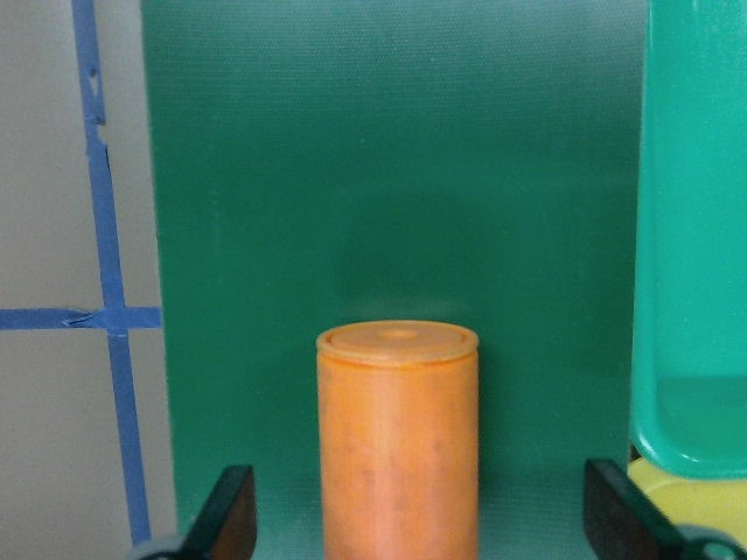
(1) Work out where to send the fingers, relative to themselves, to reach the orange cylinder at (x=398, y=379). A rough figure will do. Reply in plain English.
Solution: 1 cm left, 4 cm up and 2 cm back, relative to the hand.
